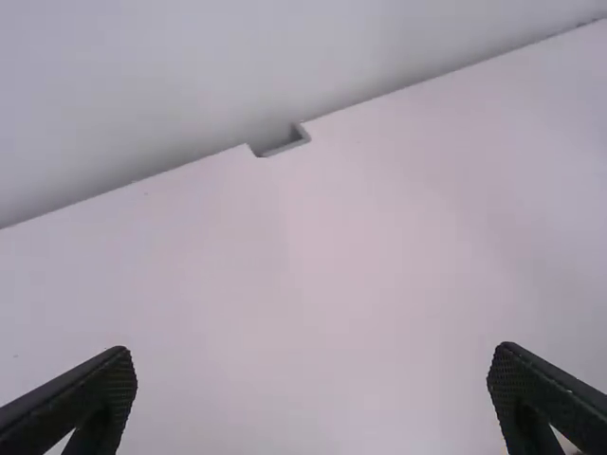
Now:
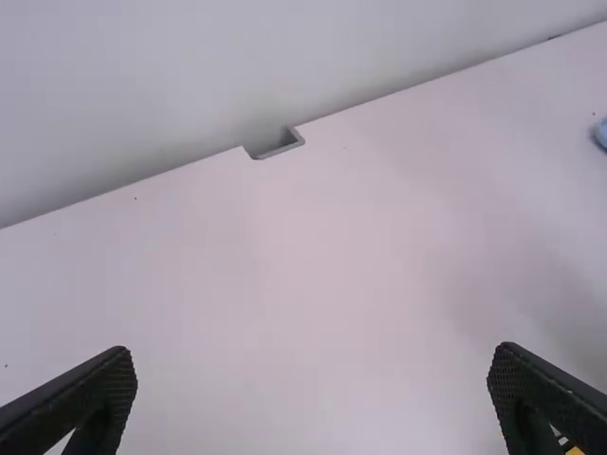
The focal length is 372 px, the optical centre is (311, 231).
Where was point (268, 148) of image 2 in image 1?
[274, 145]
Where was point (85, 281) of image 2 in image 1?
[88, 277]
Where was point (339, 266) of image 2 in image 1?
[339, 268]
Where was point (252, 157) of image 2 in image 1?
[257, 155]
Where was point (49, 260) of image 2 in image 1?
[55, 256]
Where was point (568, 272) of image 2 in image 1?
[585, 278]
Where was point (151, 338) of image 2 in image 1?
[148, 337]
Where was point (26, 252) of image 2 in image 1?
[33, 248]
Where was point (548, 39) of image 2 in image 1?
[578, 26]
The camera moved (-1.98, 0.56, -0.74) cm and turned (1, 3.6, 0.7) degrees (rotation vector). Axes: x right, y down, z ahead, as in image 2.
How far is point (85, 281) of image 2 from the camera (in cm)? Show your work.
Match in image 1: (88, 277)
Lens distortion: small
Without the rotation = (88, 277) rotated by (-1, -3.6, -0.7) degrees = (55, 289)
Shift in x = 55 - 85 = -30 px
Pixels from centre = 55 - 311 = -256 px
Depth = (focal length × move right - pixels from centre × move ahead) / shift = (372 × (-1.98) - (-256) × (-0.74)) / (-30) = (-736.56 - 189.44) / (-30) = -926 / (-30) = 30.9 cm
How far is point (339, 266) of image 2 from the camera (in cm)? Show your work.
Match in image 1: (339, 268)
Lens distortion: small
Without the rotation = (339, 268) rotated by (-1, -3.6, -0.7) degrees = (316, 274)
Shift in x = 316 - 339 = -23 px
Pixels from centre = 316 - 311 = 5 px
Depth = (focal length × move right - pixels from centre × move ahead) / shift = (372 × (-1.98) - 5 × (-0.74)) / (-23) = (-736.56 - (-3.7)) / (-23) = -732.86 / (-23) = 31.9 cm
